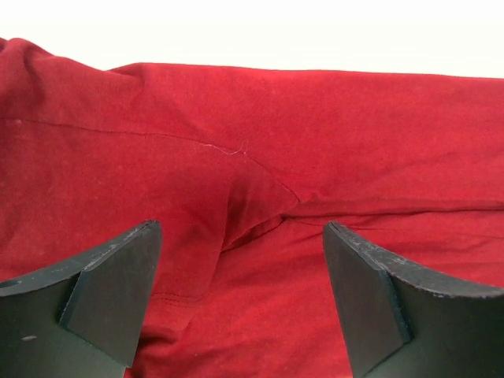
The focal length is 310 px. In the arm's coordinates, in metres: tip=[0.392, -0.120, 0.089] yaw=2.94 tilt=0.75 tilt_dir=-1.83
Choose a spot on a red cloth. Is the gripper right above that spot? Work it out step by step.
Red cloth: at (242, 157)
Spot straight below the gripper: (241, 208)
Gap right in the picture ≈ 0.002 m
Gap up in the picture ≈ 0.032 m
Picture right, in the arm's axes = (cos(yaw), sin(yaw)) = (cos(2.94), sin(2.94)) = (-0.980, 0.200)
Picture up, in the arm's axes = (-sin(yaw), cos(yaw)) = (-0.200, -0.980)
Move = gap right * picture right + gap up * picture up = 0.002 * (-0.980, 0.200) + 0.032 * (-0.200, -0.980) = (-0.008, -0.031) m
Goal = tip + move = (0.392, -0.120) + (-0.008, -0.031) = (0.384, -0.151) m
Length of the move = sqrt((-0.008)^2 + (-0.031)^2) = 0.032 m
Lined up (within 0.02 m)? 0.032 >= 0.02, so no
